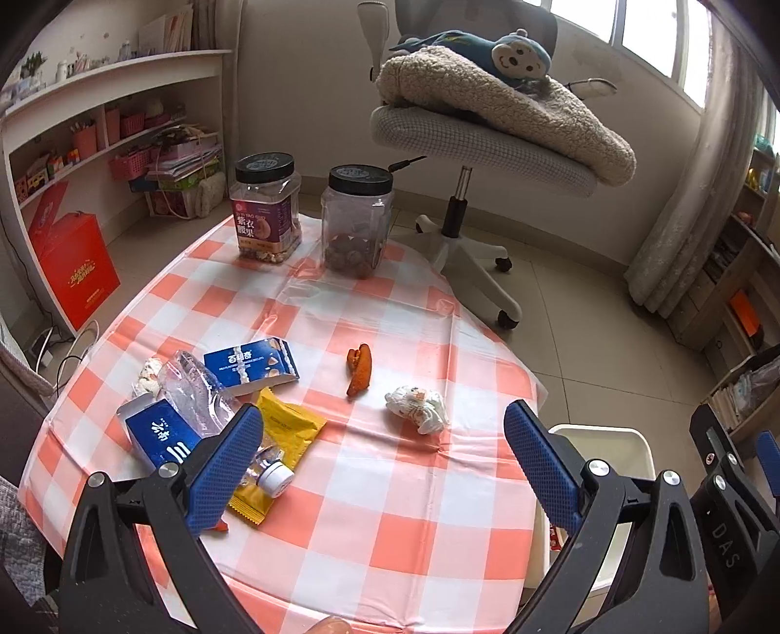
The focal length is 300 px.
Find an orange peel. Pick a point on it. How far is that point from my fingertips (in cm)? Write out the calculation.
Where the fingertips would meet: pixel (383, 401), depth ~ 13.1 cm
Orange peel: pixel (360, 368), depth ~ 33.2 cm
Forward = object depth - fingertip depth = 33.2 - 13.1 = 20.1 cm
Right of the fingertips ~ -2.6 cm
Down from the fingertips ~ 1.6 cm
Distance = sqrt(forward**2 + right**2 + down**2) = sqrt(20.1**2 + (-2.6)**2 + 1.6**2) = 20.3 cm
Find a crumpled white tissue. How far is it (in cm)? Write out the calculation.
Pixel: (418, 408)
Edges: (392, 391), (448, 426)
Apparent span = sqrt((448 - 392)**2 + (426 - 391)**2) = 66 px
Real span ~ 6.8 cm
Distance from the camera = focal length * real span / apparent span = 300 * 6.8 / 66 = 30.9 cm
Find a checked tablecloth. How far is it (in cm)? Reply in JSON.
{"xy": [371, 517], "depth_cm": 23.6}
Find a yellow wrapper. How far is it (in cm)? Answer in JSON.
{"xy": [292, 424], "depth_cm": 28.0}
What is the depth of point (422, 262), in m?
0.544
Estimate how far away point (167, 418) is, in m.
0.226
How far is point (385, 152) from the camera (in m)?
1.120
